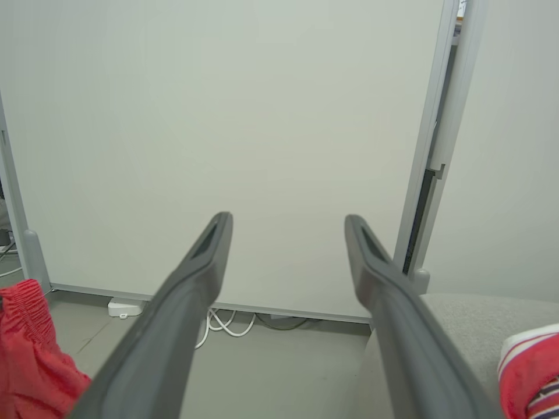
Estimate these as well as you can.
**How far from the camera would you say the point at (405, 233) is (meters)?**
0.662 m

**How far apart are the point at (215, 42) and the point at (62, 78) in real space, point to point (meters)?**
0.356 m

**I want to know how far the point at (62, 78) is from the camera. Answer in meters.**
0.626 m

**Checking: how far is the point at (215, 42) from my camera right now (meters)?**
0.567 m

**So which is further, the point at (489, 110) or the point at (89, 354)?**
the point at (89, 354)

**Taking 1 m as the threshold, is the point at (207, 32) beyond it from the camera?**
no

